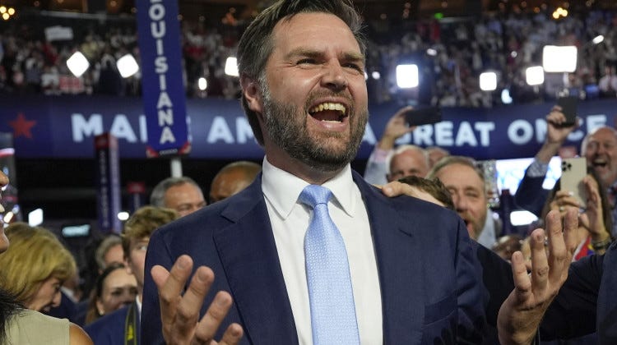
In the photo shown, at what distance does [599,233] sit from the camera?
151 inches

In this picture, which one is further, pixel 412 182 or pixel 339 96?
pixel 412 182

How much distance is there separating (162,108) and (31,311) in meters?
4.58

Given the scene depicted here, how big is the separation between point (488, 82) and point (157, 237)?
603 inches

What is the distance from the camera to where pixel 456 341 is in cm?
211

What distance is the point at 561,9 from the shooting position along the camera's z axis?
19.0m

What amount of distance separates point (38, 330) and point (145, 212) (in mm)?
2178

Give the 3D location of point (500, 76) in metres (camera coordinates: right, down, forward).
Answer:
(3.45, -1.72, 17.59)

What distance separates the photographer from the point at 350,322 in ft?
6.65

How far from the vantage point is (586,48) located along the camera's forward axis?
17547 millimetres

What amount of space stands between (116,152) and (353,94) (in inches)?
464

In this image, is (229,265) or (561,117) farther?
(561,117)

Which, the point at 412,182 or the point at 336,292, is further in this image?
the point at 412,182

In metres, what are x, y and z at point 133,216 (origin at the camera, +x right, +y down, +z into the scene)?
(-0.76, 0.19, 4.25)

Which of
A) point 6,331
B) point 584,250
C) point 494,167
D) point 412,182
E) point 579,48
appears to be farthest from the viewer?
point 579,48

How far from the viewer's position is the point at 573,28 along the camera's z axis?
19.0m

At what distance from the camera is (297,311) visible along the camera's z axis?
2074 millimetres

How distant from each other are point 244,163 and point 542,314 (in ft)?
10.8

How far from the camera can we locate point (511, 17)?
19.2m

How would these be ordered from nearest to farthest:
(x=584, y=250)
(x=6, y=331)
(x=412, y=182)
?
(x=6, y=331)
(x=412, y=182)
(x=584, y=250)

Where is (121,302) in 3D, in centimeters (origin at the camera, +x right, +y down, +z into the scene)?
(-96, 67, 502)

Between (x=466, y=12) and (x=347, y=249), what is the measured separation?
24626 millimetres

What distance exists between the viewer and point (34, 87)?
49.3 feet
